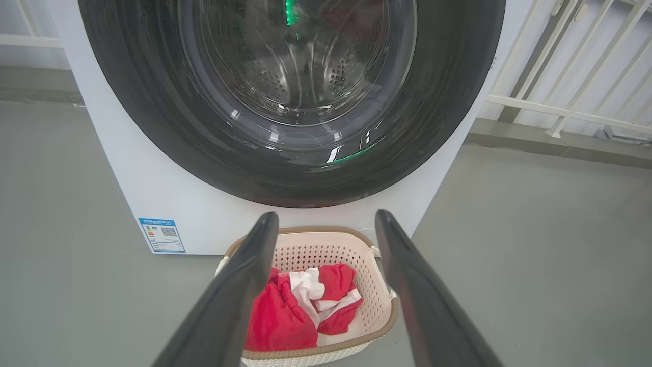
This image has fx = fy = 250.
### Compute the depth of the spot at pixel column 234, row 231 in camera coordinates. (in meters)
0.503 m

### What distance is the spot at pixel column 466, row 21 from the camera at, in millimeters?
298 mm

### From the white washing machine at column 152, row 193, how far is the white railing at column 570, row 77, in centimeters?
177.2 cm

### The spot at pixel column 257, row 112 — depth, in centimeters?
38.9 cm

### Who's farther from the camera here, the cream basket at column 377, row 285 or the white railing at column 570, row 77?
the white railing

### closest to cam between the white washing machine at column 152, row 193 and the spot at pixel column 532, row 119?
the white washing machine at column 152, row 193

